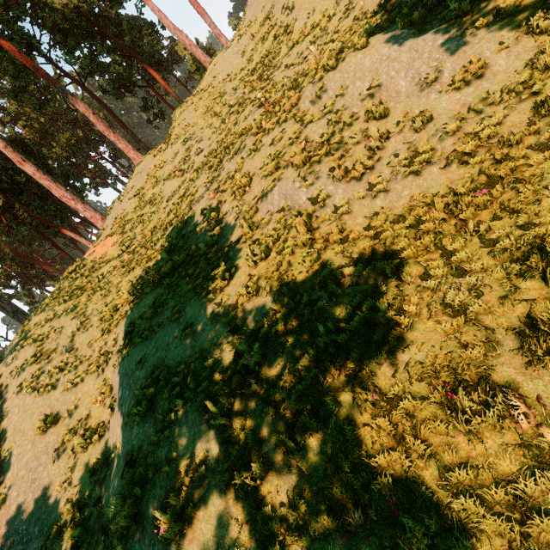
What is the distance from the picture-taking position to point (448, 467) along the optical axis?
11.0ft

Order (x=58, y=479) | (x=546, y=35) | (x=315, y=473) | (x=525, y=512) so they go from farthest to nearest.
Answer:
1. (x=58, y=479)
2. (x=546, y=35)
3. (x=315, y=473)
4. (x=525, y=512)

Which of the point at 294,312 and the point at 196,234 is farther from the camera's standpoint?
the point at 196,234

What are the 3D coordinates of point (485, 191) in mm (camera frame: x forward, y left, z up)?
(4930, -3782, 1502)

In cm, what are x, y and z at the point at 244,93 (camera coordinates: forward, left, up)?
(1675, 186, 1107)

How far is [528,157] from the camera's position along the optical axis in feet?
16.3

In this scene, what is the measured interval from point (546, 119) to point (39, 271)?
64.8 metres

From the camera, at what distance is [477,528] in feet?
9.57

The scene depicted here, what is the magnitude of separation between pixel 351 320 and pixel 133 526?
19.5 feet

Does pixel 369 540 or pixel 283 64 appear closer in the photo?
pixel 369 540

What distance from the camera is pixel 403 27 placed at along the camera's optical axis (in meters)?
8.70

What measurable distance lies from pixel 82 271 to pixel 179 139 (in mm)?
10253

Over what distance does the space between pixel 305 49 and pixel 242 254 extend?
44.3ft

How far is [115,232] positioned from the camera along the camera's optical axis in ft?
60.2

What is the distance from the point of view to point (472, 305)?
4230 millimetres

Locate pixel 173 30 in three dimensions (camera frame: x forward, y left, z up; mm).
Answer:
(25062, 9281, 22282)

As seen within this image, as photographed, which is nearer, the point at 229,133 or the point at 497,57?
the point at 497,57

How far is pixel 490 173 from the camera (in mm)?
5219

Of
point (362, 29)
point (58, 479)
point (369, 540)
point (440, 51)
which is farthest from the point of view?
point (362, 29)

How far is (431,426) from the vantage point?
3557mm

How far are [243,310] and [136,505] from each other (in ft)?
14.8

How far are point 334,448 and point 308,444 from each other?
1.40 feet

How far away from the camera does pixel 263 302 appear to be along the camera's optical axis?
658cm
